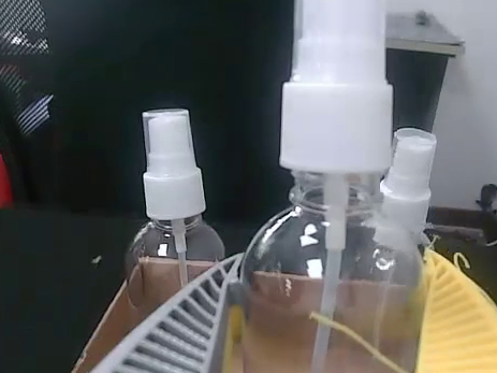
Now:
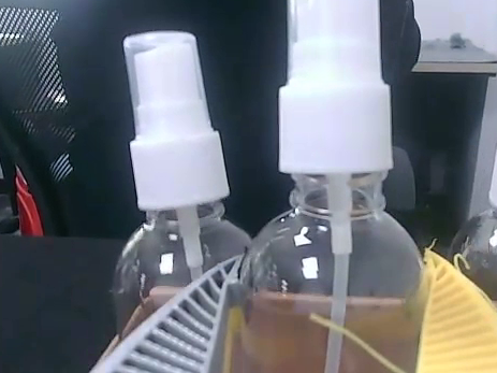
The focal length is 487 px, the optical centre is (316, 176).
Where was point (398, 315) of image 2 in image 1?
moved
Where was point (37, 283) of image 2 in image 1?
[31, 255]
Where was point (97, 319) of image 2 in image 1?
[87, 290]
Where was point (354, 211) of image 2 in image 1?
moved
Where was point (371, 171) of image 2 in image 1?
moved
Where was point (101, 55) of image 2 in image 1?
[81, 39]
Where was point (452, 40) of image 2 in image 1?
[417, 17]
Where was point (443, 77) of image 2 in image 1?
[406, 55]
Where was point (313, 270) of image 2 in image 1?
moved
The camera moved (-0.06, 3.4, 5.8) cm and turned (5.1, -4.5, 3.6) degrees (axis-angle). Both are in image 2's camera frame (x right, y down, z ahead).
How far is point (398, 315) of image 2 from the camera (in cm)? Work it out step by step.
In image 1: it moved, so can't triangulate
Depth ≈ 10.7 cm
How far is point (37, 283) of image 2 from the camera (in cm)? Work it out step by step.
In image 1: (31, 255)
Lens distortion: small
Without the rotation = (31, 255) rotated by (-5.1, 4.5, -3.6) degrees = (82, 312)
Parallax in x = 82 - 37 = 45 px
Pixels from centre = 82 - 316 = -234 px
Depth = (focal length · move right - pixels from centre · move ahead) / parallax = (487 · (-0.06) - (-234) · 5.8) / 45 = (-29.22 - (-1357.2)) / 45 = 1327.98 / 45 = 29.5 cm
